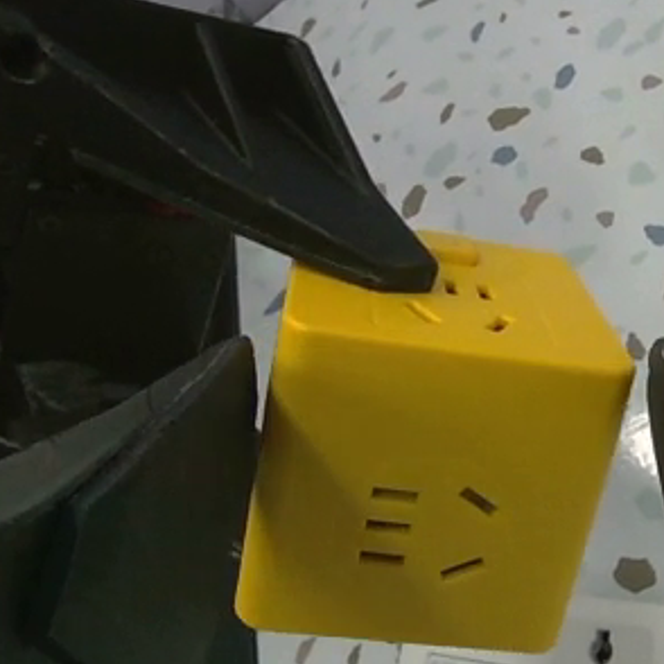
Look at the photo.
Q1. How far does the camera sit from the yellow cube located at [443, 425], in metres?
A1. Close to 0.143 m.

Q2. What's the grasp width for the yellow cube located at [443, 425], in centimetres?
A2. 5.7 cm or so.

